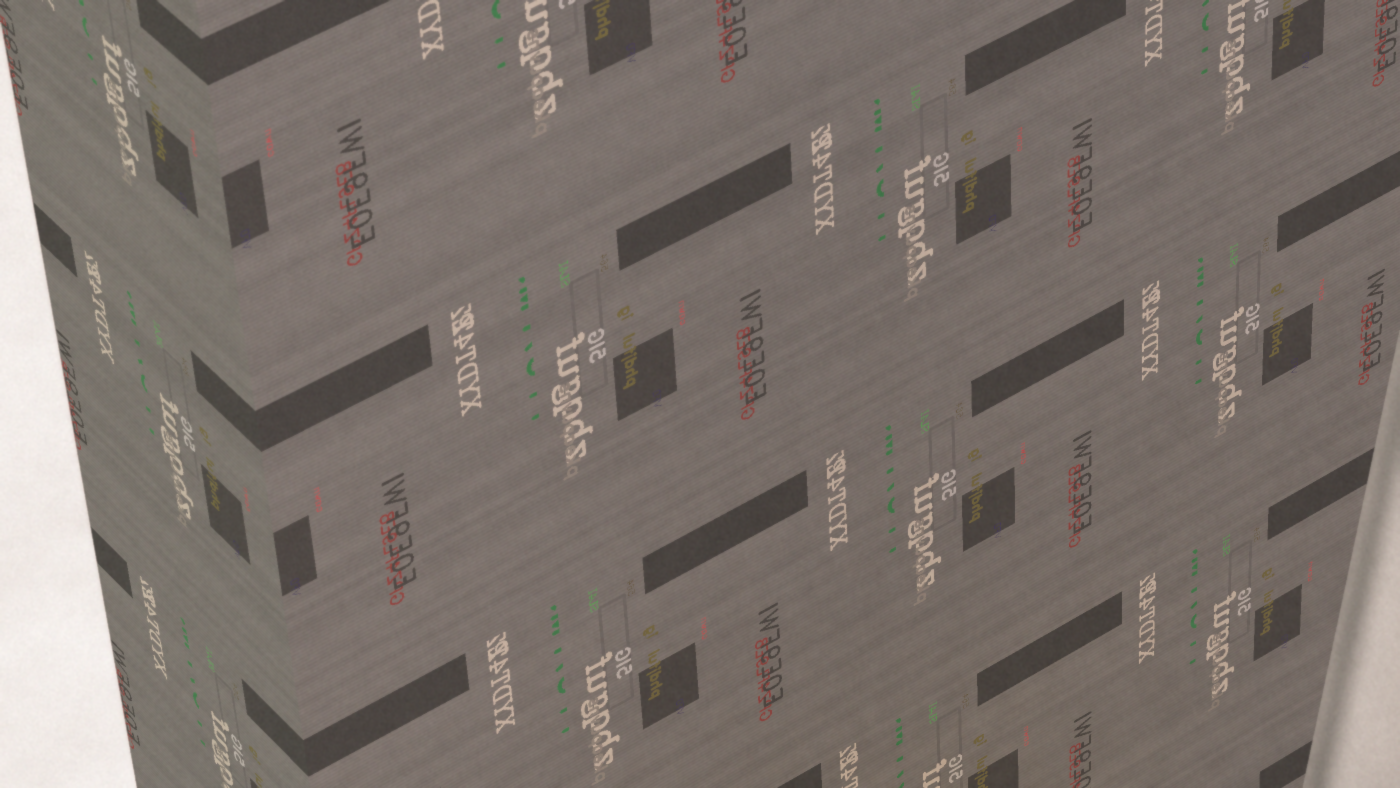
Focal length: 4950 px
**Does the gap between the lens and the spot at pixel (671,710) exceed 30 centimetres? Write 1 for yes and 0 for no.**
1

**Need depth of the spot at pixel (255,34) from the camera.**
60.3 centimetres

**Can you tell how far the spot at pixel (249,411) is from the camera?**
63.9 centimetres

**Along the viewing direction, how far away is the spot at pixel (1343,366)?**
78.2 centimetres

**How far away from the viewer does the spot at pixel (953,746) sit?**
77.1 centimetres

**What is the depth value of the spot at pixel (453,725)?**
69.4 centimetres

